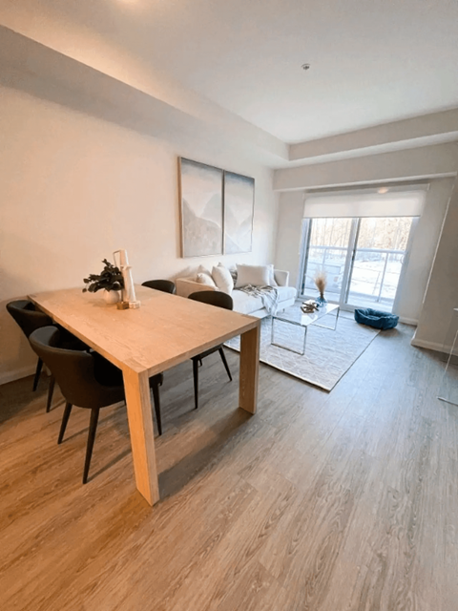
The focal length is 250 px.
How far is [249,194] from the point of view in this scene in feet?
14.0

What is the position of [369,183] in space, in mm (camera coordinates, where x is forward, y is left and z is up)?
(3916, -2206, 1907)

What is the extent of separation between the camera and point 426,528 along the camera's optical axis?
1214 mm

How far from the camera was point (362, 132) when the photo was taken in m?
3.28

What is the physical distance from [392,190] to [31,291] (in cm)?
482

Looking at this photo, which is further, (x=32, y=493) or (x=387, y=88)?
(x=387, y=88)

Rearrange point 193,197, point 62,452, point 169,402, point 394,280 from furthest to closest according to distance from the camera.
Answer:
point 394,280, point 193,197, point 169,402, point 62,452

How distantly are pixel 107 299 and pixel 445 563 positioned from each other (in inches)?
93.4

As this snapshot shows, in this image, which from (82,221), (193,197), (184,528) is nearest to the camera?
(184,528)

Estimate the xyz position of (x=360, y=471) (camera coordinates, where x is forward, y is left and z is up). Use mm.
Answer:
(1502, -789, -995)

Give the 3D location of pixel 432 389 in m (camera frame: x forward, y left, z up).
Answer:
(2.29, -1.86, -0.77)

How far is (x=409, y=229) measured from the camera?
383 cm

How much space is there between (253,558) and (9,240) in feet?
9.01

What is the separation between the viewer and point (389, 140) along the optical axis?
3.09 metres

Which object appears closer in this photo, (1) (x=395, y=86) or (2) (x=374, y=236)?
(1) (x=395, y=86)

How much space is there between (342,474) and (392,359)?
185 cm

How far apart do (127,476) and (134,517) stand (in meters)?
0.24

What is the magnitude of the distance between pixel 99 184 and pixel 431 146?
4.05 m

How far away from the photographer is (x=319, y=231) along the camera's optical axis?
4777mm

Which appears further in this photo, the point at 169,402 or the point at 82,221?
the point at 82,221

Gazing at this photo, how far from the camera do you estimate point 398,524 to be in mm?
1227

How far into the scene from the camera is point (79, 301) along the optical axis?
2045 mm

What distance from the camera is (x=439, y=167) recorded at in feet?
10.5
